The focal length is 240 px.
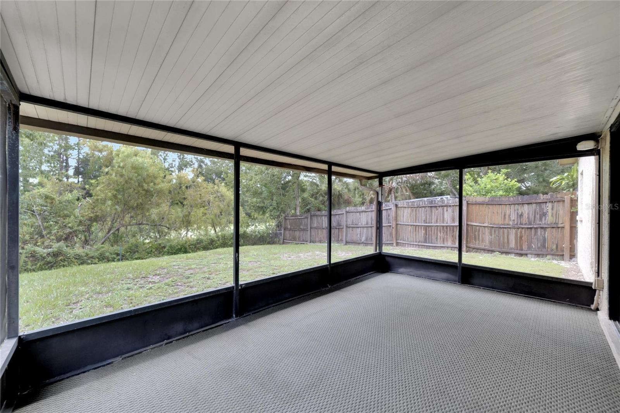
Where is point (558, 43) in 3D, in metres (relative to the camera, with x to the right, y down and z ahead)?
(1.36, -0.89, 1.29)

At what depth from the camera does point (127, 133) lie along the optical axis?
2.53m

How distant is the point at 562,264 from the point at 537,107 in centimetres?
434

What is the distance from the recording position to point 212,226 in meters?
5.12

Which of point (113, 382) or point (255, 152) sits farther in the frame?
point (255, 152)

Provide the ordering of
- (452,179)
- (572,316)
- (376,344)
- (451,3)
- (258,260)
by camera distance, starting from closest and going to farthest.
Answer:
(451,3) → (376,344) → (572,316) → (258,260) → (452,179)

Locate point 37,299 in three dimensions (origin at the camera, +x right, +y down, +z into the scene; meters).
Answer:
(-3.38, 1.16, 2.92)

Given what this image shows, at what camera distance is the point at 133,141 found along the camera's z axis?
2.58 m

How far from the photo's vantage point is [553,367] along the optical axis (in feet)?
6.38

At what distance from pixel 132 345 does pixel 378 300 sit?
3007 mm

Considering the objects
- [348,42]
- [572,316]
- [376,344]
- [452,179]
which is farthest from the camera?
[452,179]

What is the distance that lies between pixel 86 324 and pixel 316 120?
2662mm

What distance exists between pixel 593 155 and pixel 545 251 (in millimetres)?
2573

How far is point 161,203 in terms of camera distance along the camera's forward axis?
4367 mm

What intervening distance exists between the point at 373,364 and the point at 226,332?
1545mm

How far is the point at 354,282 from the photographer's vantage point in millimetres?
4496

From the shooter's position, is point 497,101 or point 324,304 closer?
point 497,101

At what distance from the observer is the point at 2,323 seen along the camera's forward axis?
5.15ft

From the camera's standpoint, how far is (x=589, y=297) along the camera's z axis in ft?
10.4

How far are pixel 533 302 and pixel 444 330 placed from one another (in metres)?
1.96

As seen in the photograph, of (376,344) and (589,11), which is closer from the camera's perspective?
(589,11)

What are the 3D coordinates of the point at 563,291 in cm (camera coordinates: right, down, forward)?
(360, 121, 334)

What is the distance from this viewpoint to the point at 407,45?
4.23ft
